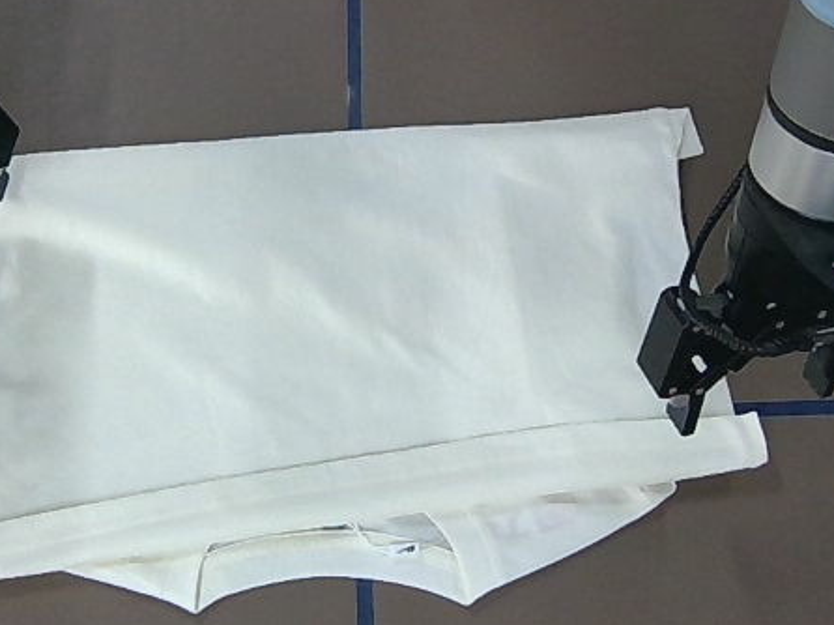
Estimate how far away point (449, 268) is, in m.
0.869
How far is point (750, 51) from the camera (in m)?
0.970
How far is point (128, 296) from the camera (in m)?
0.849
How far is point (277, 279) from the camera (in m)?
0.858
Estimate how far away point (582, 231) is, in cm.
87.9
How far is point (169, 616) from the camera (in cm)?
77.8
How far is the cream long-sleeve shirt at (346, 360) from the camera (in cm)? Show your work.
Physical size ≈ 31.1 cm
Edge pixels: (332, 129), (361, 592)
Apparent size = √((361 - 332)² + (592 - 129)²) = 464 px
Focal length ≈ 1290 px
Distance from the camera = focal length × physical size / apparent size = 1290 × 31.1 / 464 = 86.5 cm
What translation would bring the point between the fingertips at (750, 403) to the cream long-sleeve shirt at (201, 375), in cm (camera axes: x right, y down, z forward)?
-33.5, -0.9, 7.8
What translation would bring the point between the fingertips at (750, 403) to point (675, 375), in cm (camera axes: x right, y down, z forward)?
-5.5, -2.3, -6.7
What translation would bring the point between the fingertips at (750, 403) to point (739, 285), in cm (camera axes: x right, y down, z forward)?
-2.7, -7.1, -9.2
